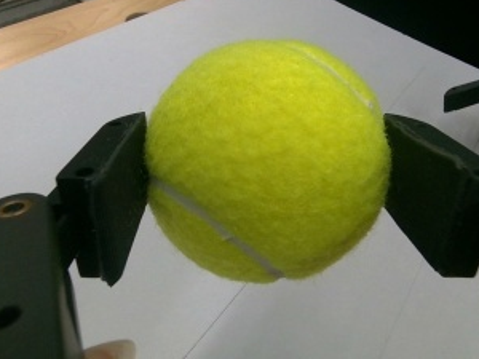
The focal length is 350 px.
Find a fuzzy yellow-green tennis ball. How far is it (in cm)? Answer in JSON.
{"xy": [267, 149], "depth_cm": 7.8}
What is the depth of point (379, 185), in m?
0.087
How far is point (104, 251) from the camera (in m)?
0.079
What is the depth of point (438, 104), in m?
0.399
